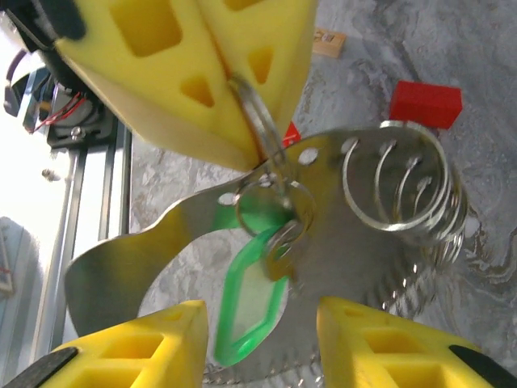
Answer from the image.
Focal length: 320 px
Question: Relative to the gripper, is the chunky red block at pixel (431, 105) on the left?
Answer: no

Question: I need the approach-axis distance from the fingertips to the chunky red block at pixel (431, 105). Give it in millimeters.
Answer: 238 mm

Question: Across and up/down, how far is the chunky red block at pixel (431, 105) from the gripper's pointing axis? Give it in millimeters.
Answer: 165 mm to the right, 21 mm up

